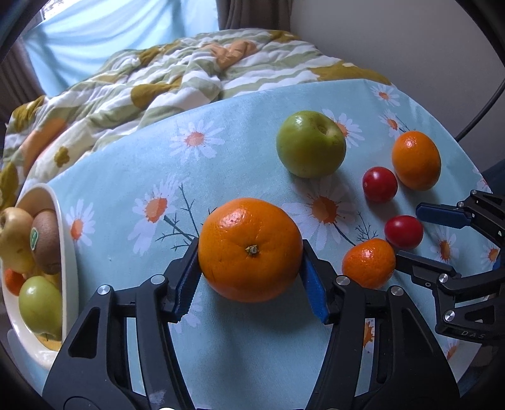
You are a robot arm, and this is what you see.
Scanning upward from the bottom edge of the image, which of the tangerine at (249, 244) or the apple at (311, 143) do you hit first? the tangerine
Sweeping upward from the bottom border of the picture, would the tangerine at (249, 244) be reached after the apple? no
